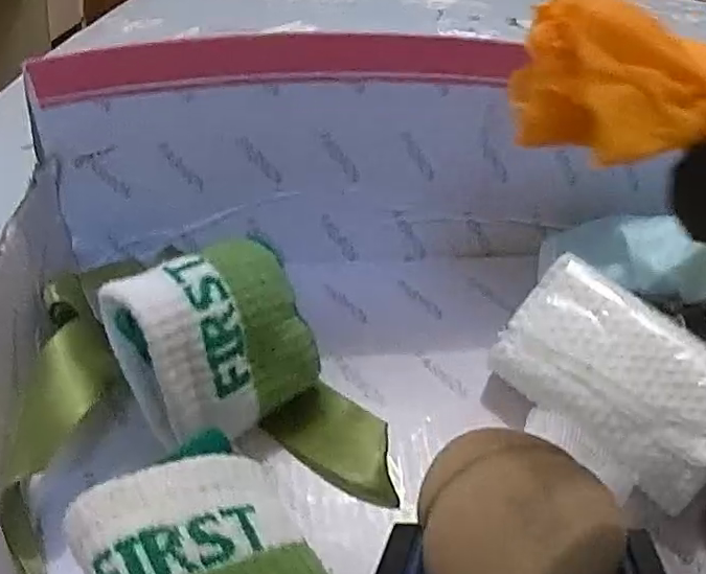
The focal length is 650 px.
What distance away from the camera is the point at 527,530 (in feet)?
0.321

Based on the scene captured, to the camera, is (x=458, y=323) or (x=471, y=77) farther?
(x=458, y=323)

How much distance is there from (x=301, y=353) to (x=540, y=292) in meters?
0.075

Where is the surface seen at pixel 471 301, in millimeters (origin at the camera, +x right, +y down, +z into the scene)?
(43, 5, 229)

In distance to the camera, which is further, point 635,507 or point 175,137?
point 175,137

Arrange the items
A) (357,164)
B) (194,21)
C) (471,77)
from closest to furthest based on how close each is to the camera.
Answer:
(471,77) → (357,164) → (194,21)

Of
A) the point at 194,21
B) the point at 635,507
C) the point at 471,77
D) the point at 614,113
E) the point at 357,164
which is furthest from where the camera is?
the point at 194,21

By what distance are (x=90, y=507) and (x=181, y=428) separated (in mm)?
40

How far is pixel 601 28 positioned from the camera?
0.093 meters

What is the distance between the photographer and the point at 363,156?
0.215 metres

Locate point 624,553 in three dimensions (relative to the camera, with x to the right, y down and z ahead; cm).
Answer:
(4.6, 4.7, 9.8)

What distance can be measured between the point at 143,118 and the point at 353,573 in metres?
0.148

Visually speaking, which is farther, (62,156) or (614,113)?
(62,156)

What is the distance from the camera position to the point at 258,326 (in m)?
0.171

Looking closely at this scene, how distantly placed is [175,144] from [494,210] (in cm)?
11.8

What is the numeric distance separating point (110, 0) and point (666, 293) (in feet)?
11.422

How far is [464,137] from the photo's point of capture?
21.2 cm

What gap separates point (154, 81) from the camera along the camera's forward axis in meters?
0.185

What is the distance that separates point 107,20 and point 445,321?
0.768m

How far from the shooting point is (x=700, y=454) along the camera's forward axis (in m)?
0.150

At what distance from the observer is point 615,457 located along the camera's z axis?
16.7 cm

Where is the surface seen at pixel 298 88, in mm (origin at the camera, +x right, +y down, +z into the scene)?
(-19, -62, 194)

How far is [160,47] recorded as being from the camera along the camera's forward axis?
17.8 centimetres
